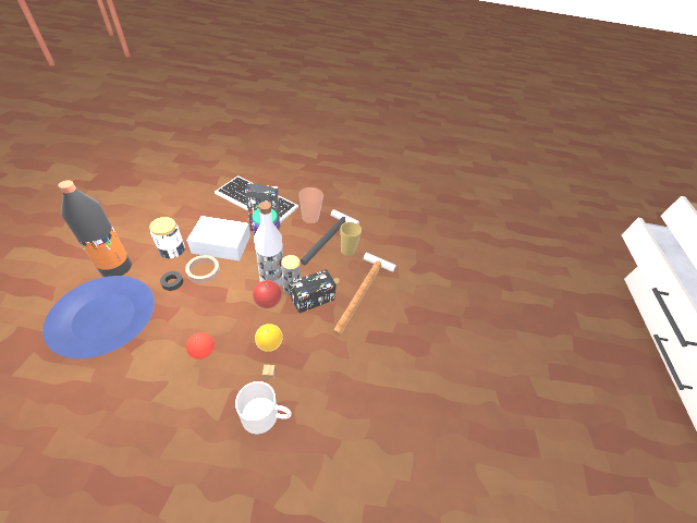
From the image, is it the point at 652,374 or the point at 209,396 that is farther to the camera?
the point at 652,374

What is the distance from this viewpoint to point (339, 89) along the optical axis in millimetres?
2086

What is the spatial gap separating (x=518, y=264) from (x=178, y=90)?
6.154 feet

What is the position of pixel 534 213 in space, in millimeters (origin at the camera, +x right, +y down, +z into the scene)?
(782, -204, 1485)

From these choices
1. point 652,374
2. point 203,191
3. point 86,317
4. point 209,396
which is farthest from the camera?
point 203,191

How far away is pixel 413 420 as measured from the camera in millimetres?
874

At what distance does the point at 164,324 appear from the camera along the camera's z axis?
97.7 centimetres

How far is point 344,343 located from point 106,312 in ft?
2.19

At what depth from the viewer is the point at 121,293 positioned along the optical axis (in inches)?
40.19

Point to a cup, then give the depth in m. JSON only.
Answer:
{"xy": [310, 208], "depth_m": 1.237}

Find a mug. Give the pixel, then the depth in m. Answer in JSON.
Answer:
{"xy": [257, 406], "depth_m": 0.854}

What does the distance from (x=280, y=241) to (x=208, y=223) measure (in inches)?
13.37

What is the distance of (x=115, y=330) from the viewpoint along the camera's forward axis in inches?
37.24

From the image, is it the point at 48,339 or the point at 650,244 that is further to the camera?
the point at 650,244

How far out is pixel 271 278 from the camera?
1.05m

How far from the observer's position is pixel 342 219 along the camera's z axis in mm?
1298

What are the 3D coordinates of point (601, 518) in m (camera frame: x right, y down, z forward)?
(0.557, 0.565, 0.776)

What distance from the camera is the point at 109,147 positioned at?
1486mm

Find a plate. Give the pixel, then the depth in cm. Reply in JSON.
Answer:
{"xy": [98, 317], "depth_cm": 96.6}

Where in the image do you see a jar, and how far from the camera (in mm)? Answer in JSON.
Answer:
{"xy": [167, 238], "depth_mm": 1060}

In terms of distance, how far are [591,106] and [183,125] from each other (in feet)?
8.16
